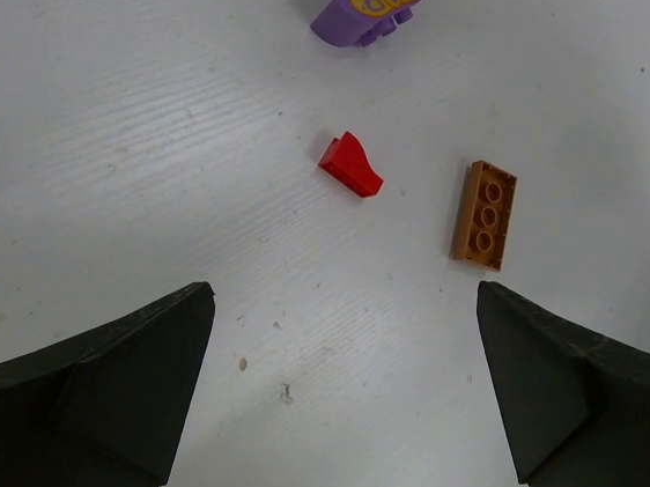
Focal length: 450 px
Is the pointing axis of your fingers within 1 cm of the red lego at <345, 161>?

Nope

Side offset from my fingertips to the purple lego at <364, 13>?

Right: 0.9 cm

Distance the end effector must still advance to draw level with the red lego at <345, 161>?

Roughly 9.7 cm

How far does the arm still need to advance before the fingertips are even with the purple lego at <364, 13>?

Roughly 14.6 cm

